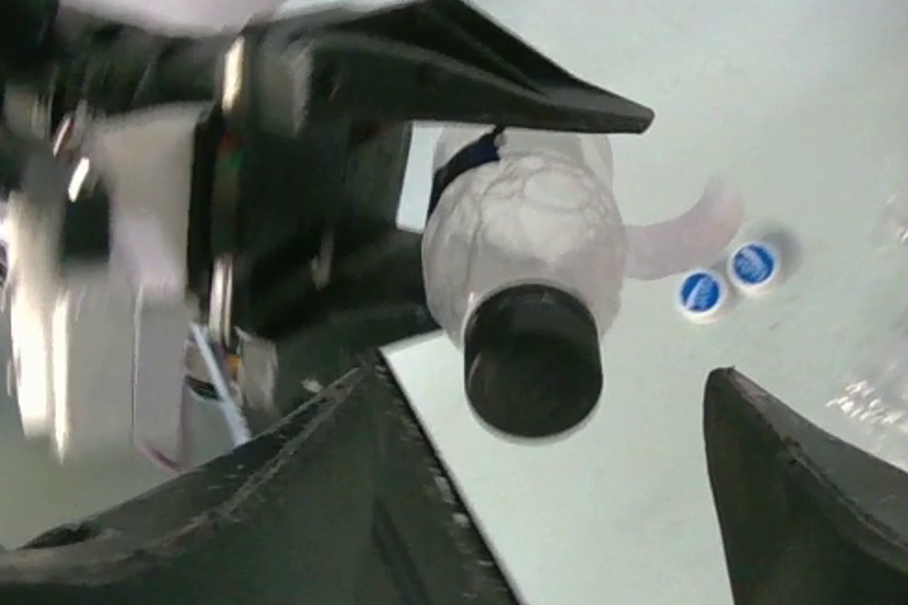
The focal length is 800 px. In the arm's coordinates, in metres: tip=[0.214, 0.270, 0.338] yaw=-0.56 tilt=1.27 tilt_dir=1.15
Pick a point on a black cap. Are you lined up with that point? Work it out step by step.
Black cap: at (530, 344)
Where the gripper would land if lowered vertically: (588, 404)
Error right in the picture ≈ -0.009 m
Error up in the picture ≈ 0.012 m
Picture right, in the arm's axes = (cos(yaw), sin(yaw)) = (cos(-0.56), sin(-0.56)) = (0.847, -0.531)
Picture up, in the arm's axes = (-sin(yaw), cos(yaw)) = (0.531, 0.847)
Move = error right × picture right + error up × picture up = -0.009 × (0.847, -0.531) + 0.012 × (0.531, 0.847) = (-0.001, 0.015) m
New position = tip + move = (0.214, 0.270) + (-0.001, 0.015) = (0.213, 0.285) m
Distance to move = √((-0.001)² + 0.015²) = 0.015 m
Lined up (within 0.02 m)? 0.015 < 0.02, so yes
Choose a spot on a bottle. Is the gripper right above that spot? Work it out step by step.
Bottle: at (524, 232)
Where the gripper would land if lowered vertically: (588, 404)
Error right in the picture ≈ -0.017 m
Error up in the picture ≈ 0.046 m
Picture right, in the arm's axes = (cos(yaw), sin(yaw)) = (cos(-0.56), sin(-0.56)) = (0.847, -0.531)
Picture up, in the arm's axes = (-sin(yaw), cos(yaw)) = (0.531, 0.847)
Move = error right × picture right + error up × picture up = -0.017 × (0.847, -0.531) + 0.046 × (0.531, 0.847) = (0.010, 0.048) m
New position = tip + move = (0.214, 0.270) + (0.010, 0.048) = (0.224, 0.318) m
Distance to move = √(0.010² + 0.048²) = 0.049 m
Lined up (within 0.02 m)? 0.049 ≥ 0.02, so no
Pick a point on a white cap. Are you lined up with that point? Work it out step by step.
White cap: at (754, 260)
Where the gripper would land if lowered vertically: (588, 404)
Error right in the picture ≈ -0.005 m, ignoring height (the point only appears right of the landing spot because of the viewpoint)
Error up in the picture ≈ 0.140 m
Picture right, in the arm's axes = (cos(yaw), sin(yaw)) = (cos(-0.56), sin(-0.56)) = (0.847, -0.531)
Picture up, in the arm's axes = (-sin(yaw), cos(yaw)) = (0.531, 0.847)
Move = error right × picture right + error up × picture up = -0.005 × (0.847, -0.531) + 0.140 × (0.531, 0.847) = (0.070, 0.121) m
New position = tip + move = (0.214, 0.270) + (0.070, 0.121) = (0.284, 0.391) m
Distance to move = √(0.070² + 0.121²) = 0.140 m
Lined up (within 0.02 m)? 0.140 ≥ 0.02, so no
